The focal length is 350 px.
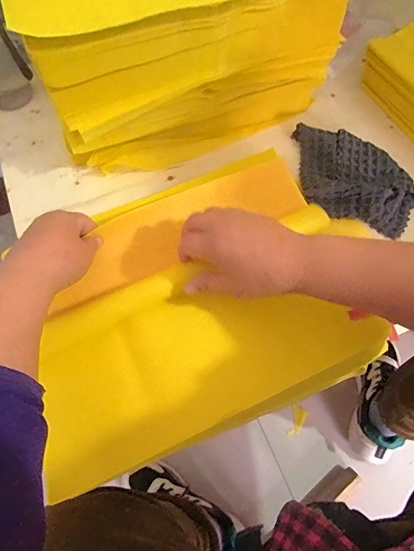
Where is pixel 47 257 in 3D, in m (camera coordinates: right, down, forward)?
(-0.129, -0.014, 0.285)

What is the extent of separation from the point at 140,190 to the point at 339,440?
0.647 meters

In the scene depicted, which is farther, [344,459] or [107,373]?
[344,459]

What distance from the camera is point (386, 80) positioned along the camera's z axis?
0.525 metres

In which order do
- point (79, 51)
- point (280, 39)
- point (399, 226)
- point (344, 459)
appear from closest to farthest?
point (79, 51)
point (280, 39)
point (399, 226)
point (344, 459)

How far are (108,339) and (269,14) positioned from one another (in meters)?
0.387

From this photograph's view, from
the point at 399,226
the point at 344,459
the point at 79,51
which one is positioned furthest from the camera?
the point at 344,459

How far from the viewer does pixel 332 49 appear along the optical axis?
0.461 metres

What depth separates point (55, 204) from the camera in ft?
1.580

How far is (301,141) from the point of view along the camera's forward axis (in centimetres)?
51.6

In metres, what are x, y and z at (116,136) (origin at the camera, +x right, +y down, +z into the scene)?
(-0.114, -0.175, 0.439)

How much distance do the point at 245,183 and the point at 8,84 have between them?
396 mm

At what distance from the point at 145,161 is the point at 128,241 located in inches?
6.63

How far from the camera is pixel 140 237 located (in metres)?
0.396

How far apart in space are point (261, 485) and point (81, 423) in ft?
1.721

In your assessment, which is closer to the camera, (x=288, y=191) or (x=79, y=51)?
(x=79, y=51)

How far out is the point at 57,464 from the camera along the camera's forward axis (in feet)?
1.036

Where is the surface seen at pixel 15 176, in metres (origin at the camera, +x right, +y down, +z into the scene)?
(-0.272, -0.141, 0.499)

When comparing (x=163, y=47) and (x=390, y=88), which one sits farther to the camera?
(x=390, y=88)

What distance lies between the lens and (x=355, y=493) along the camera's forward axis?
0.693 metres

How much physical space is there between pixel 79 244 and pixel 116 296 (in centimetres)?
8.4

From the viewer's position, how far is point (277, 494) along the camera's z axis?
0.707 m

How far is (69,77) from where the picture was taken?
35.4 cm
